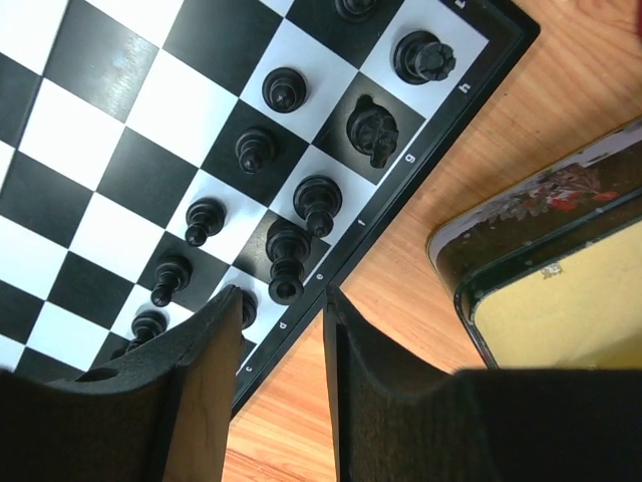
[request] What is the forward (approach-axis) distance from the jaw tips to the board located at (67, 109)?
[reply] It's 5.8cm.
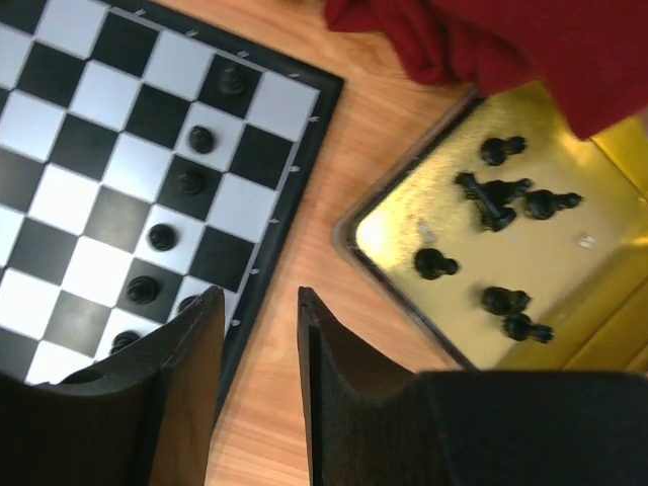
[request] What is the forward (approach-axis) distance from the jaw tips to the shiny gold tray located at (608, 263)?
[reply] It's 9.0cm.
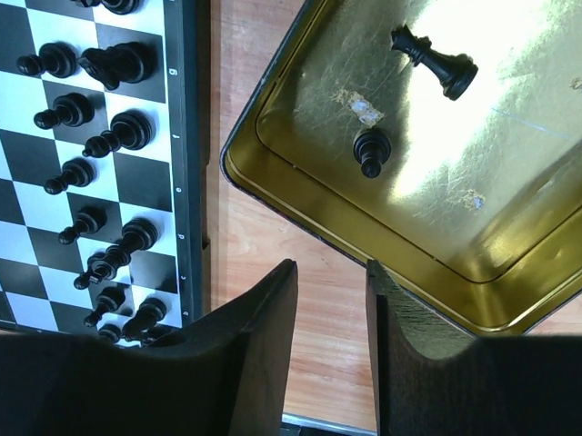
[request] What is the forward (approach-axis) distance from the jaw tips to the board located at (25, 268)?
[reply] It's 5.8cm.
